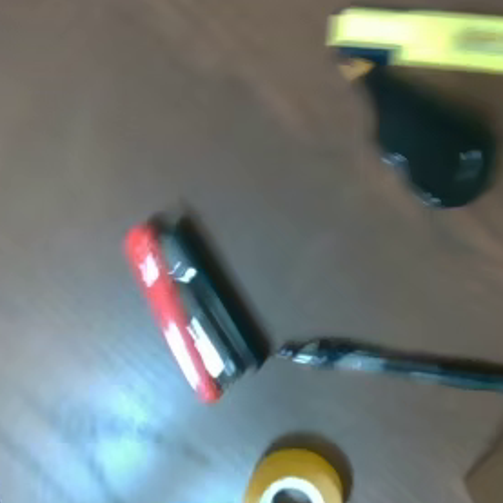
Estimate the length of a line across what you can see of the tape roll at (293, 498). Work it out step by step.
True size ≈ 5.5 cm
Edge pixels: (244, 502), (342, 502)
Size in pixels = 342 − 244 = 98 px
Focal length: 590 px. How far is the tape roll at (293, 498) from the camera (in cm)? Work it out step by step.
Distance from the camera = focal length × true size / size in pixels = 590 × 5.5 / 98 = 33.1 cm
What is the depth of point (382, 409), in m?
0.333
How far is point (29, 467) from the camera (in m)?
0.364
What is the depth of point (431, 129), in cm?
29.8
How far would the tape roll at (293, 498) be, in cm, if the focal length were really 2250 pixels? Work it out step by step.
Distance from the camera = focal length × true size / size in pixels = 2250 × 5.5 / 98 = 126.3 cm
